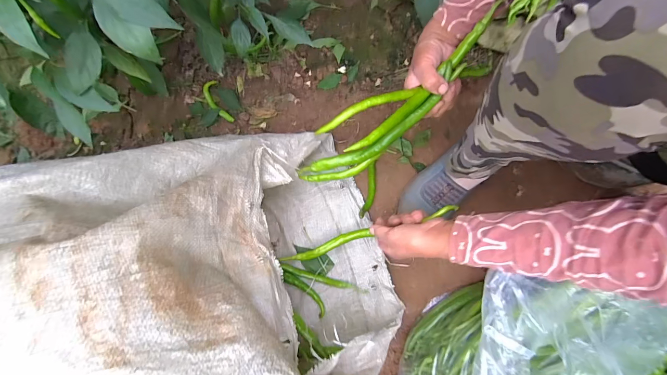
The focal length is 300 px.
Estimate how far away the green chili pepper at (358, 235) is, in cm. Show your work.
Opposite edges: (283, 260), (453, 205)
Actual span ≈ 27.9 cm
Apparent span = sqrt((453 - 283)^2 + (260 - 205)^2) = 179 px
Distance = focal length * actual span / apparent span = 300 * 27.9 / 179 = 46.8 cm
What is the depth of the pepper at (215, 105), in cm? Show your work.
Opposite edges: (211, 80), (230, 122)
Actual span ≈ 10.2 cm
Apparent span = sqrt((230 - 211)^2 + (122 - 80)^2) = 46 px
Distance = focal length * actual span / apparent span = 300 * 10.2 / 46 = 66.5 cm
